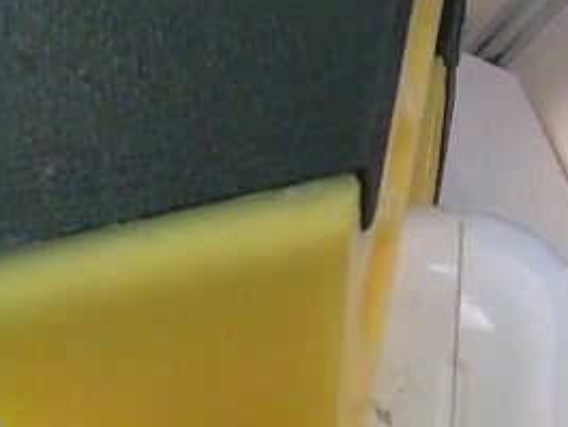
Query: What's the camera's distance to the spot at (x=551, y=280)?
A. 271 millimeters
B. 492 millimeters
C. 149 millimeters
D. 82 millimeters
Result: D.
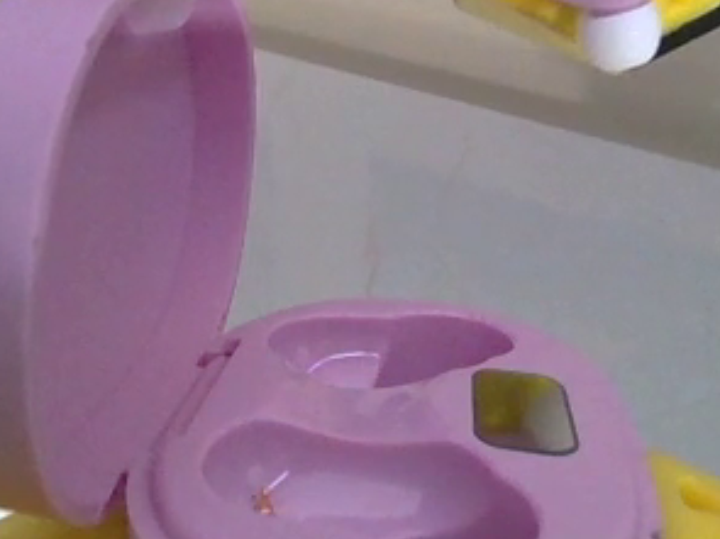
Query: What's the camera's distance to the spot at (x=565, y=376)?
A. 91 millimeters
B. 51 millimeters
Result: A.
